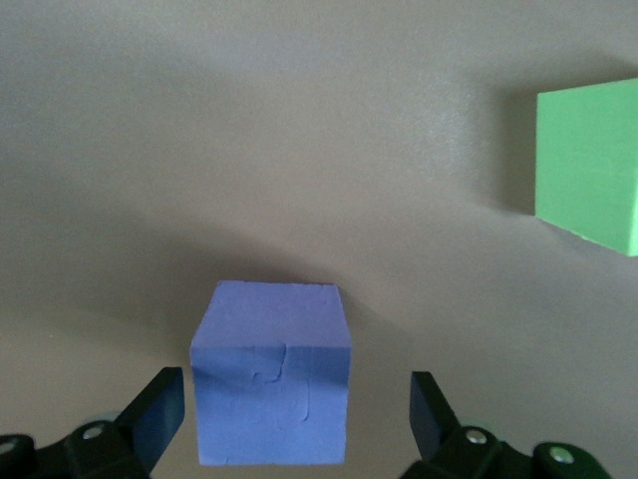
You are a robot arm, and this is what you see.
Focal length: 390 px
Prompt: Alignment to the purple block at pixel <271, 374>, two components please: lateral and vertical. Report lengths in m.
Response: 0.008 m to the left, 0.017 m up

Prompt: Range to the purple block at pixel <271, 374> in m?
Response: about 0.140 m

